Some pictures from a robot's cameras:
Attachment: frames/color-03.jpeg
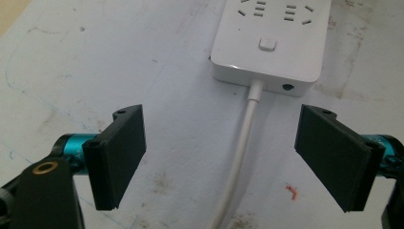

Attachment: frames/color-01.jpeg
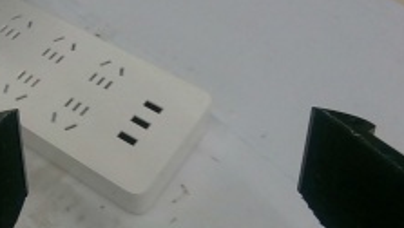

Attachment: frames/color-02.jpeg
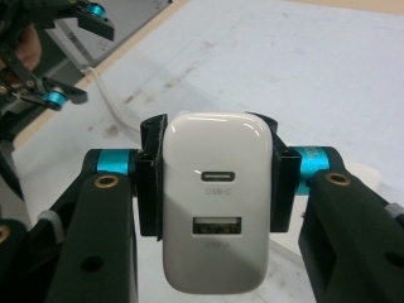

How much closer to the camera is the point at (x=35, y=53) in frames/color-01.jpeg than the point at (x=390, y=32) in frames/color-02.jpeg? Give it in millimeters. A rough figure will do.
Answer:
57 mm
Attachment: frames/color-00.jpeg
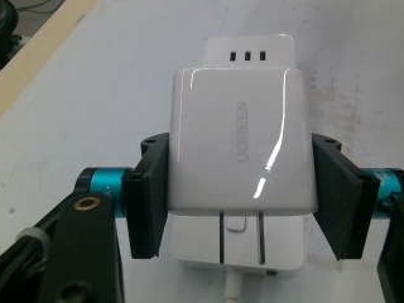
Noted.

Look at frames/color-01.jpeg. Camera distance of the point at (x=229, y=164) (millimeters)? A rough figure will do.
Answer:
approx. 264 mm
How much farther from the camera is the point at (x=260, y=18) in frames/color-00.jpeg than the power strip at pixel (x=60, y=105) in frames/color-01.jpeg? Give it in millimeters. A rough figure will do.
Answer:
86 mm
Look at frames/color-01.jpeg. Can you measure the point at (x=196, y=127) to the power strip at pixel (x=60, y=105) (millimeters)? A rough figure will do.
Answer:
approx. 87 mm
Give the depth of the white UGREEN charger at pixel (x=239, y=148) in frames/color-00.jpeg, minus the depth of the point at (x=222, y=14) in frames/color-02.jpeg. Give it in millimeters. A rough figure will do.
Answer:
-393 mm
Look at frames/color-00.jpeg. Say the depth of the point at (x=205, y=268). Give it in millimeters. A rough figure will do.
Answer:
approx. 190 mm
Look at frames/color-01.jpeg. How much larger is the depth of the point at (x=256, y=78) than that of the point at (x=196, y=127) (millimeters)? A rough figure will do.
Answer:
approx. 63 mm
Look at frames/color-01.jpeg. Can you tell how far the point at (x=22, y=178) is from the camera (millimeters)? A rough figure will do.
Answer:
approx. 106 mm
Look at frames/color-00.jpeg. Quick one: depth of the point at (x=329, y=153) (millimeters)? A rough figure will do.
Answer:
approx. 86 mm
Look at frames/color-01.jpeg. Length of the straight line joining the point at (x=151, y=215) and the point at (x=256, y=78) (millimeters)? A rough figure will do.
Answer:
approx. 135 mm
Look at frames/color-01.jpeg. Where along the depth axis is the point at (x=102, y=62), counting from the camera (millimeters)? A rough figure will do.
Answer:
approx. 265 mm
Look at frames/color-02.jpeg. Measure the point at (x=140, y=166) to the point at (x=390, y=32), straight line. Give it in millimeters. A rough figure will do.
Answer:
approx. 359 mm
